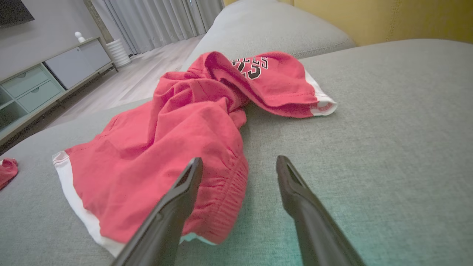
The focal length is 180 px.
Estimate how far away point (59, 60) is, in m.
1.789
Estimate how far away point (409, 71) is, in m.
0.220
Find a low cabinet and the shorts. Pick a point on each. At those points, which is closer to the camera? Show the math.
Low cabinet: pixel (44, 81), depth ≈ 166.7 cm
Shorts: pixel (166, 147), depth ≈ 12.8 cm
Comparison: 12.8 < 166.7
Closer: shorts
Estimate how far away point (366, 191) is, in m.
0.127
